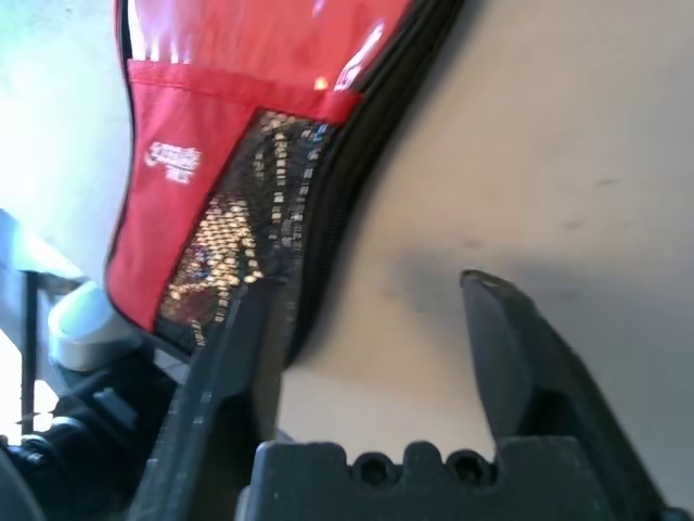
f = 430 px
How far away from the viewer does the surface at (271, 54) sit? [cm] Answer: 16.3 centimeters
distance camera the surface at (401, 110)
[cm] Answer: 15.2 centimeters
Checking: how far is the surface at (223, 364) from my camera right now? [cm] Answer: 8.3 centimeters
